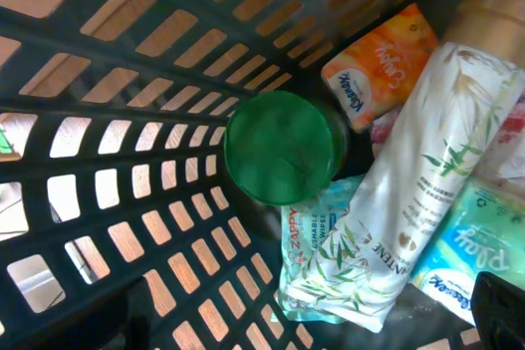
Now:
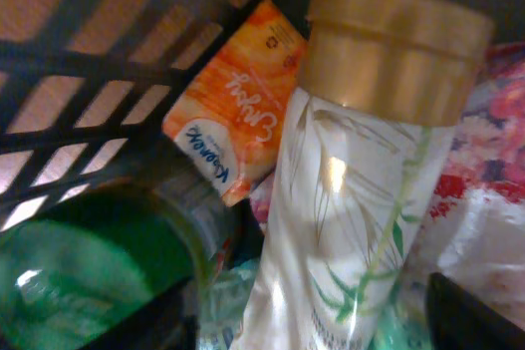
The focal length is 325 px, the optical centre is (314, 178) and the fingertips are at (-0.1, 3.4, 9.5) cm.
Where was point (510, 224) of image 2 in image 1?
out of view
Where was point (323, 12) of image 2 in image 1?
[475, 4]
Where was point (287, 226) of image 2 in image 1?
[410, 129]
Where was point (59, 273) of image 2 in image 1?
[274, 128]
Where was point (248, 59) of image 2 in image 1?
[395, 35]
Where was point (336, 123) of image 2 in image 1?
[471, 56]
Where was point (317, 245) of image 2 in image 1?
[439, 129]
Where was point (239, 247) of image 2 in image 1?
[344, 167]
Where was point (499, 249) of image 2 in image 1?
out of view
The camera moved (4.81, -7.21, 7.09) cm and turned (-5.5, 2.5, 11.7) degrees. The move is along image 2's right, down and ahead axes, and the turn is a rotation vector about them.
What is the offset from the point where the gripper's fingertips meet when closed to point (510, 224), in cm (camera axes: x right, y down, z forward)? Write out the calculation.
In image 1: out of view, so can't triangulate
Estimated depth ~ 10.3 cm
Right of the camera = (x - centre x) * depth / focal length = (510 - 314) * 10.3 / 325 = 6.2 cm
Down from the camera = (y - centre y) * depth / focal length = (224 - 178) * 10.3 / 325 = 1.5 cm
Offset = (right, down, depth) - fingertips = (6.2, 1.5, 10.3) - (-0.1, 3.4, 9.5) = (6.3, -1.9, 0.8) cm
Between the fingers? no
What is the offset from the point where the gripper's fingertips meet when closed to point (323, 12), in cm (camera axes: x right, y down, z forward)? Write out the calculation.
In image 1: (475, 4)
Lens distortion: small
With the camera's turn undone = (475, 4) rotated by (5.5, -2.5, -11.7) degrees = (424, -64)
Disparity in x = 424 - 323 = 101 px
Pixels from centre = 424 - 314 = 110 px
Depth = (focal length * move right - pixels from centre * move ahead) / disparity = (325 * 4.81 - 110 * 7.09) / 101 = (1563.25 - 779.9) / 101 = 783.35 / 101 = 7.8 cm
Right of the camera = (x - centre x) * depth / focal length = (323 - 314) * 7.8 / 325 = 0.2 cm
Down from the camera = (y - centre y) * depth / focal length = (12 - 178) * 7.8 / 325 = -4.0 cm
Offset = (right, down, depth) - fingertips = (0.2, -4.0, 7.8) - (-0.1, 3.4, 9.5) = (0.3, -7.4, -1.7) cm
Between the fingers? no
